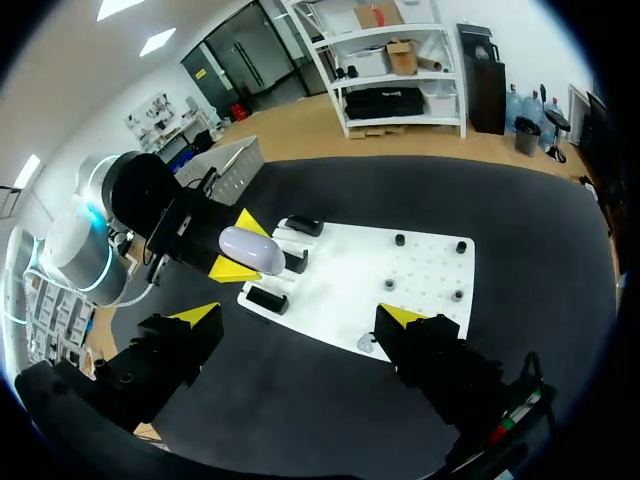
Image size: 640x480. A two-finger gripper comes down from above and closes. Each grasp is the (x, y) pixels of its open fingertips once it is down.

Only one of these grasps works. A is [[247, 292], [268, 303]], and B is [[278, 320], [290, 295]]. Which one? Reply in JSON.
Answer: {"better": "B", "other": "finger_hits_object"}

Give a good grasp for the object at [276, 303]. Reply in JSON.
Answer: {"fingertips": [[266, 319], [280, 290]]}

